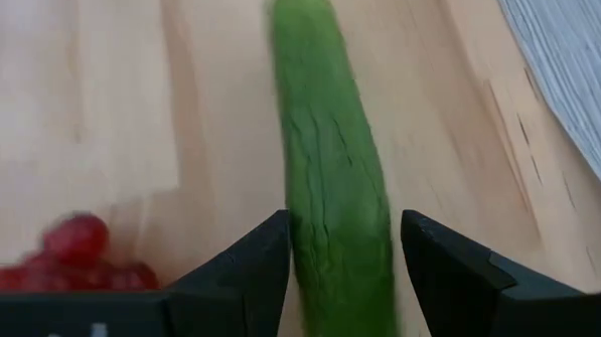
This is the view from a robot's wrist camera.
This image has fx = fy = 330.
Assuming x increases rightward, does the red fruit at pixel column 77, row 239 have a smaller x-coordinate than the image's centre pixel?
yes
Quick one: tapping the cucumber to move it nearer the red fruit at pixel column 77, row 239. left or right side, as seen in the image?
right
